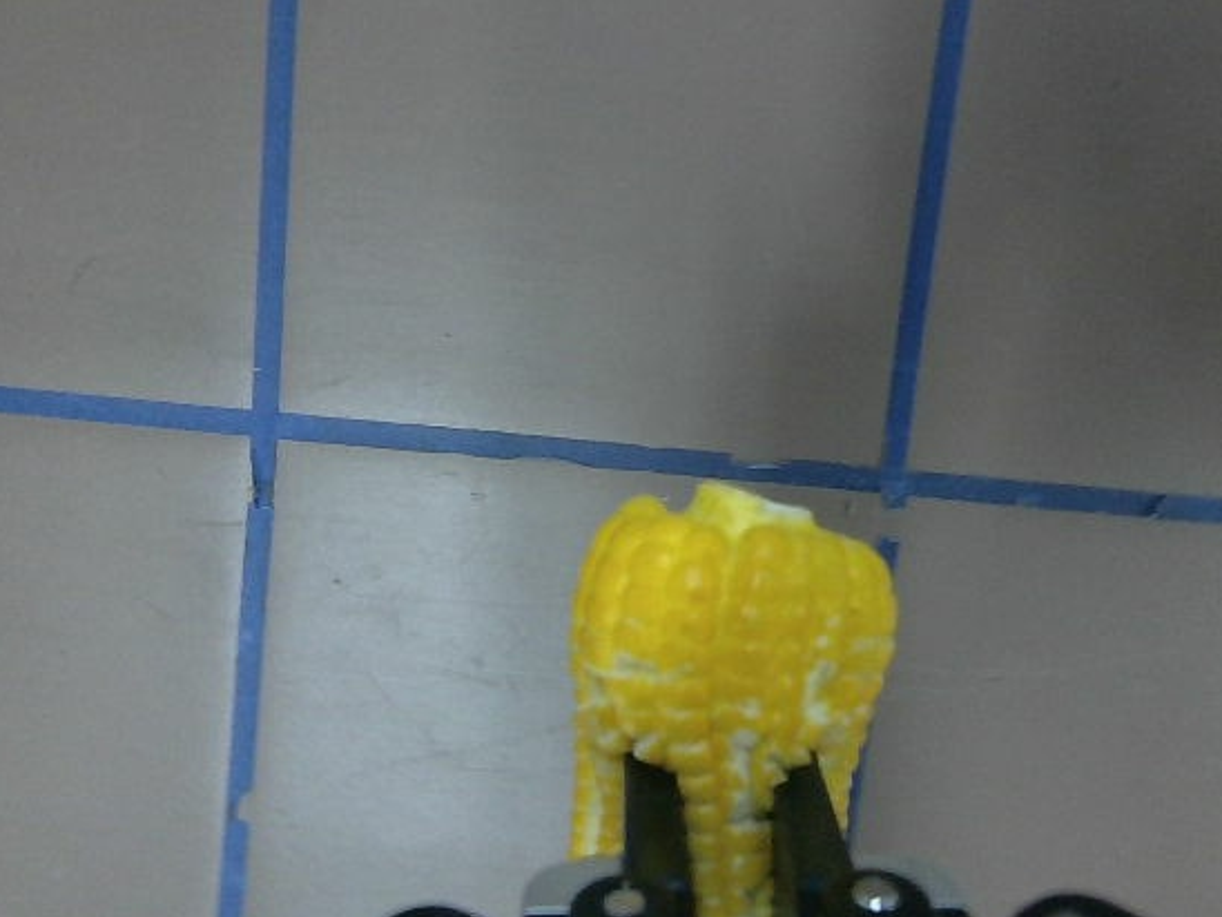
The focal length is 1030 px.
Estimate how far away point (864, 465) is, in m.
0.391
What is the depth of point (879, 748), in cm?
40.7
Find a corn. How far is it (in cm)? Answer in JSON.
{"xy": [732, 623], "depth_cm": 14.1}
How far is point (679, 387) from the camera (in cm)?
38.5
